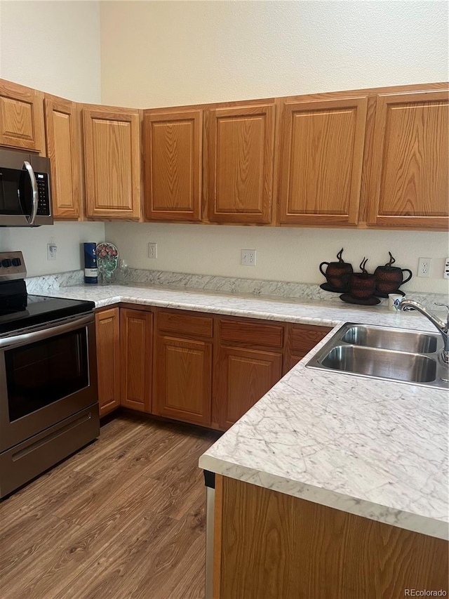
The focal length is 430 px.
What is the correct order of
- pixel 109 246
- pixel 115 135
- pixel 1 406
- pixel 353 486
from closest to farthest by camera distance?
pixel 353 486 < pixel 1 406 < pixel 115 135 < pixel 109 246

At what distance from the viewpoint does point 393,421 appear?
1.15m

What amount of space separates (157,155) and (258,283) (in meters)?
1.11

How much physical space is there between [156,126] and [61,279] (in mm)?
1274

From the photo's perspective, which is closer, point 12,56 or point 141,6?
point 12,56

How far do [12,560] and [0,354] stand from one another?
88cm

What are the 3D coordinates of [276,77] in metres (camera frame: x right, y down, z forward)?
(0.34, -1.46, 2.85)

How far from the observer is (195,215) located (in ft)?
9.43

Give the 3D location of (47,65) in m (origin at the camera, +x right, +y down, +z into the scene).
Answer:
(-1.20, -1.58, 2.94)

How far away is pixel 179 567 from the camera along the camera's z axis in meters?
1.77

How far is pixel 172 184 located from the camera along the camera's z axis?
9.53ft

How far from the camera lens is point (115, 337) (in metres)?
2.89

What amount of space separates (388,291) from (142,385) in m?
1.72

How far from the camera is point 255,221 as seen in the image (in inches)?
107

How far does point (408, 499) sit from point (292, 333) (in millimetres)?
1629

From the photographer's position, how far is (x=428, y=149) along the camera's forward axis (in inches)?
88.7

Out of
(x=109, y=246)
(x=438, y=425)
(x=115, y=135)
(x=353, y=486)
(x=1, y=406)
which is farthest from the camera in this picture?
(x=109, y=246)

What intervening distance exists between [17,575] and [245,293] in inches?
80.5

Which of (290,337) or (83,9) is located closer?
(290,337)

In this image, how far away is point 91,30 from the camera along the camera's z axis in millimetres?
3262

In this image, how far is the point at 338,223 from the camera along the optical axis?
2.51 meters

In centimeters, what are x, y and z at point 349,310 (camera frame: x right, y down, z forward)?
(74, 7, 259)

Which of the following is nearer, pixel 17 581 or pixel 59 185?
pixel 17 581
